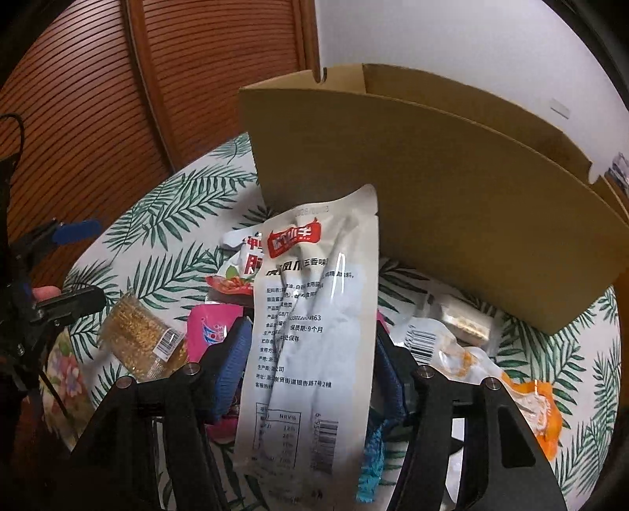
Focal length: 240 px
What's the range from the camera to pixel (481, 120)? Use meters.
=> Approx. 0.218m
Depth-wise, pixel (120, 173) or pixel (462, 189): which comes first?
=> Pixel (462, 189)
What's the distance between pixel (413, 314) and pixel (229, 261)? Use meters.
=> Approx. 0.143m
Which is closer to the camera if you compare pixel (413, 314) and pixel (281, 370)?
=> Pixel (281, 370)
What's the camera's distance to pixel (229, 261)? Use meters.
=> Approx. 0.182m
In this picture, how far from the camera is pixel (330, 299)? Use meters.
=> Approx. 0.100m
